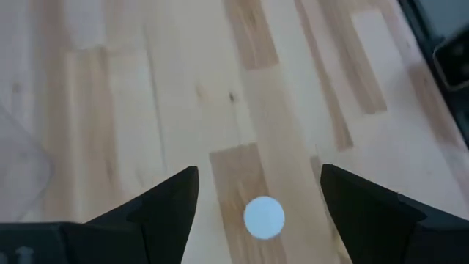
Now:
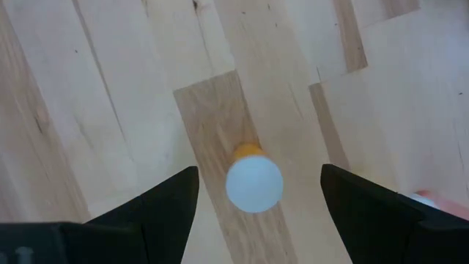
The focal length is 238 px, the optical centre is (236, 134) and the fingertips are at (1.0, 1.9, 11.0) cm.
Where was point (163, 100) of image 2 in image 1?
[201, 159]
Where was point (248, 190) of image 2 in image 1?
[260, 222]
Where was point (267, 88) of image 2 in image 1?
[278, 157]
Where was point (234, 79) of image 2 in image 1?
[254, 149]
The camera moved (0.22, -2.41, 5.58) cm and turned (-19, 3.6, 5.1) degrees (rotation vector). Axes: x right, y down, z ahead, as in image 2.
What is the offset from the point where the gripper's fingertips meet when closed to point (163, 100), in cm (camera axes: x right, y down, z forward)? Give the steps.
Match in image 1: (201, 159)
Lens distortion: small
Without the rotation = (201, 159) rotated by (19, -3.6, -5.1) degrees = (183, 83)
Disparity in x = 183 - 163 = 20 px
Pixels from centre = 183 - 236 = -53 px
Depth = (focal length · move right - pixels from centre · move ahead) / disparity = (238 · 0.22 - (-53) · 5.58) / 20 = (52.36 - (-295.74)) / 20 = 348.1 / 20 = 17.4 cm
Right of the camera = (x - centre x) · depth / focal length = (163 - 236) · 17.4 / 238 = -5.3 cm
Down from the camera = (y - centre y) · depth / focal length = (100 - 134) · 17.4 / 238 = -2.5 cm
From the fingertips = (right, down, depth) - fingertips = (-5.3, -2.5, 17.4) - (1.0, 1.9, 11.0) = (-6.3, -4.4, 6.4) cm
Between the fingers? no
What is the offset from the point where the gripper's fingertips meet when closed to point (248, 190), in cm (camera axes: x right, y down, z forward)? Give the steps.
Match in image 1: (260, 222)
Lens distortion: small
Without the rotation = (260, 222) rotated by (19, -3.6, -5.1) degrees = (248, 138)
Disparity in y = 138 - 190 = -52 px
Pixels from centre = 138 - 134 = 4 px
Depth = (focal length · move down - pixels from centre · move ahead) / disparity = (238 · (-2.41) - 4 · 5.58) / (-52) = (-573.58 - 22.32) / (-52) = -595.9 / (-52) = 11.5 cm
Right of the camera = (x - centre x) · depth / focal length = (248 - 236) · 11.5 / 238 = 0.6 cm
Down from the camera = (y - centre y) · depth / focal length = (190 - 134) · 11.5 / 238 = 2.7 cm
From the fingertips = (right, down, depth) - fingertips = (0.6, 2.7, 11.5) - (1.0, 1.9, 11.0) = (-0.4, 0.8, 0.5) cm
Between the fingers? yes
